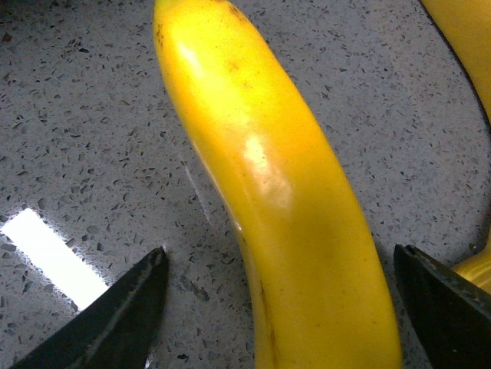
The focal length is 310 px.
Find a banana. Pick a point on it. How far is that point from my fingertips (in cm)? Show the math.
Where the fingertips would meet: at (269, 257), depth ≈ 10.0 cm
Banana: at (283, 191), depth ≈ 7.5 cm
Forward = object depth - fingertip depth = 7.5 - 10.0 = -2.5 cm
Right of the fingertips ≈ 0.1 cm
Down from the fingertips ≈ -2.2 cm
Straight-line distance = √(forward² + right² + down²) = √((-2.5)² + 0.1² + (-2.2)²) = 3.3 cm
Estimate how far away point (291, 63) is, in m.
0.14
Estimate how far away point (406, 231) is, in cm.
12.6
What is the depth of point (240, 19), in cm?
9.1
